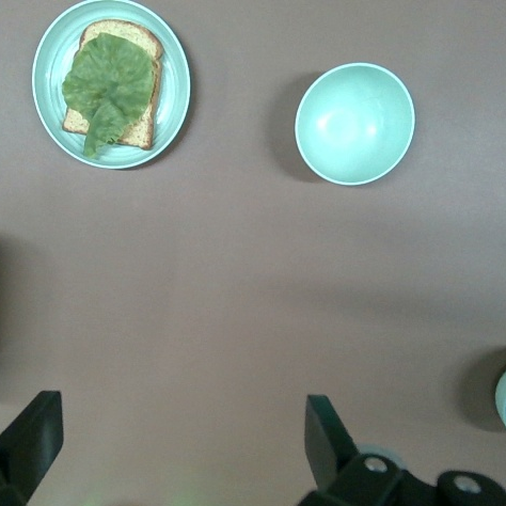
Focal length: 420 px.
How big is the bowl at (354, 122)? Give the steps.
Actual span: about 13.6 cm
Edge pixels: (326, 179), (382, 68)
Apparent span = sqrt((382 - 326)^2 + (179 - 68)^2) = 124 px
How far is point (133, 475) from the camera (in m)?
0.670
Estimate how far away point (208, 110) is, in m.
0.532
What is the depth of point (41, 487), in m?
0.689
